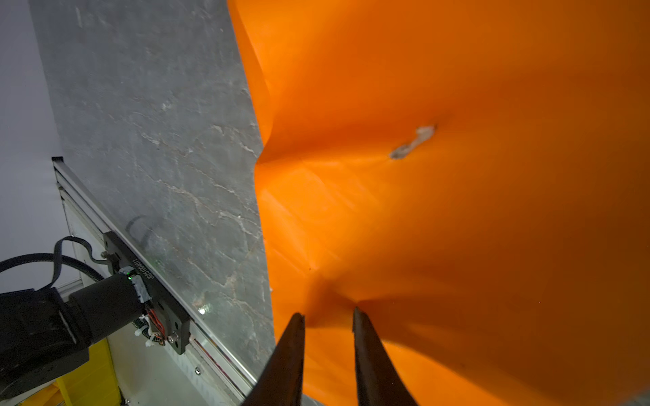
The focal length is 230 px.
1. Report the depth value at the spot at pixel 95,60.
23.8 centimeters
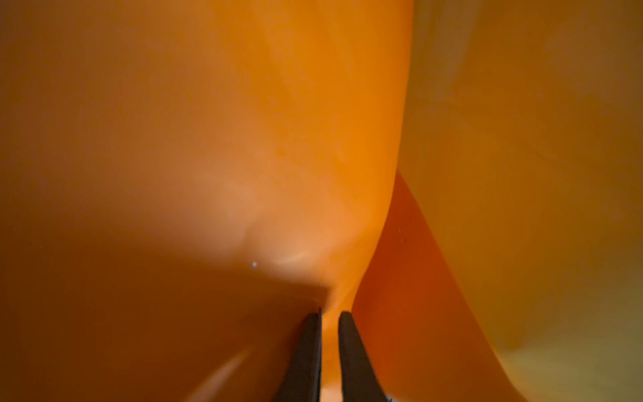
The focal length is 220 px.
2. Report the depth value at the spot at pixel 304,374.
6.3 centimeters
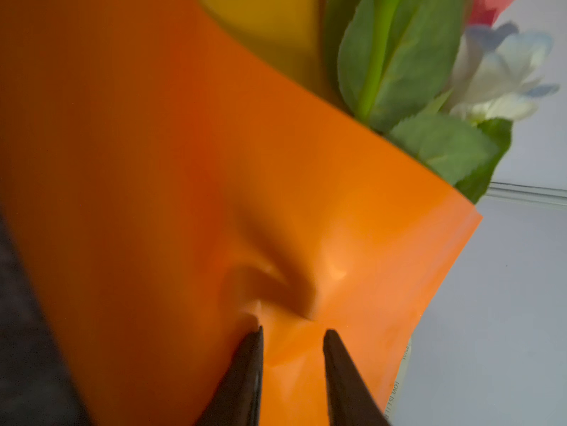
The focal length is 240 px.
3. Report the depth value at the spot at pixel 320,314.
10.0 centimeters
